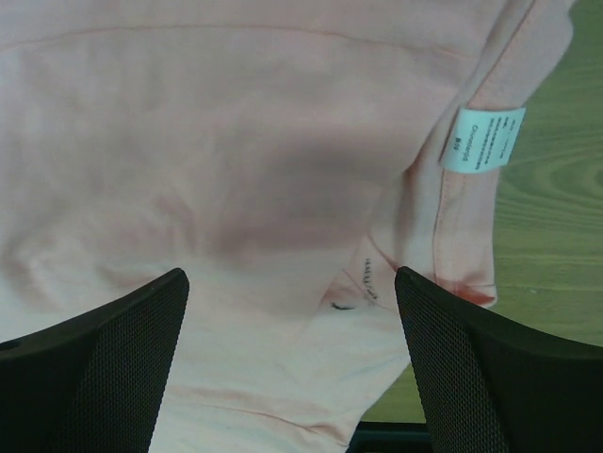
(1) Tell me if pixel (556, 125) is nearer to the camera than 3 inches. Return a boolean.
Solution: False
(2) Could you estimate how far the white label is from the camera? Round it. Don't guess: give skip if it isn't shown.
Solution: 6 inches
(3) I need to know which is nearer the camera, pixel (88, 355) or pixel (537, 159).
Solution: Pixel (88, 355)
